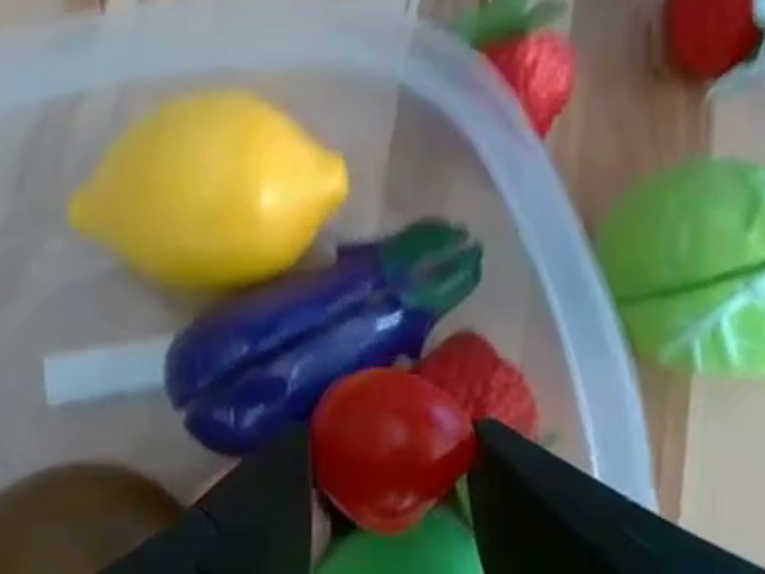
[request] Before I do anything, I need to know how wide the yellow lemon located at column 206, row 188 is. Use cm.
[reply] Just about 4.5 centimeters.
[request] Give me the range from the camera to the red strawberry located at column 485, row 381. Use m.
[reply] The depth is 0.128 meters.
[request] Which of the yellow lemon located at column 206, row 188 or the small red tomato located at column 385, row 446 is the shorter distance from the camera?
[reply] Closer: the small red tomato
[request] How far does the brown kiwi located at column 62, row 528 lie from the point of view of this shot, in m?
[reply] 0.110 meters, roughly.
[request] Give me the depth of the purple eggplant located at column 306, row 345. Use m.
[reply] 0.129 meters.
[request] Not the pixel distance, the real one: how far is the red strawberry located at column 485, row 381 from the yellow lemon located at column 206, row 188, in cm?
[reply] About 6.7 centimeters, straight-line.
